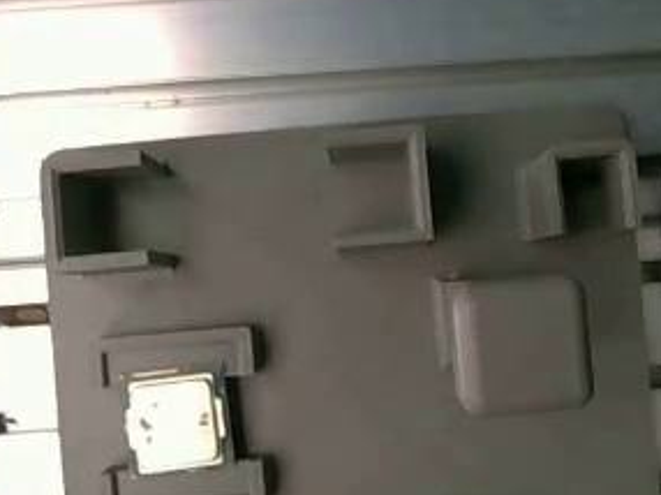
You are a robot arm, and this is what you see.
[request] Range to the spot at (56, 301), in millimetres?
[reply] 341 mm
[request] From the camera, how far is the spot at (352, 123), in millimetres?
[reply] 345 mm
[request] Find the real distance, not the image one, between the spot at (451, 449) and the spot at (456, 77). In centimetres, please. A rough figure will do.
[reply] 14 cm
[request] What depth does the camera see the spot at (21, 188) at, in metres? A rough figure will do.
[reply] 0.35 m
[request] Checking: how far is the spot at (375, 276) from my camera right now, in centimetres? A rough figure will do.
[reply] 34 cm
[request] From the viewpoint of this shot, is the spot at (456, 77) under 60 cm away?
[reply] Yes
